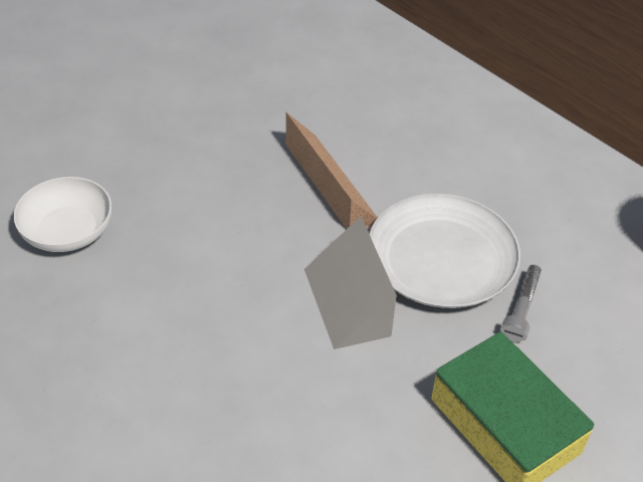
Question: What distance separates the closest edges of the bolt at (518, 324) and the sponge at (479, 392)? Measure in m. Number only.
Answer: 0.025

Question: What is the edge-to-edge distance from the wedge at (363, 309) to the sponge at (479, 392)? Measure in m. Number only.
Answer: 0.066

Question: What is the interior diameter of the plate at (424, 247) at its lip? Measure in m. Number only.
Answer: 0.131

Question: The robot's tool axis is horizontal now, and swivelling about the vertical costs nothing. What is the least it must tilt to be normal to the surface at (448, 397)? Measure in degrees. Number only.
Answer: 1

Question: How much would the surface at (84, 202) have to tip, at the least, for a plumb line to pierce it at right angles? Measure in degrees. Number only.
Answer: 32

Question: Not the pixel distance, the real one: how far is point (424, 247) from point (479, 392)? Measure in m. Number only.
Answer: 0.186

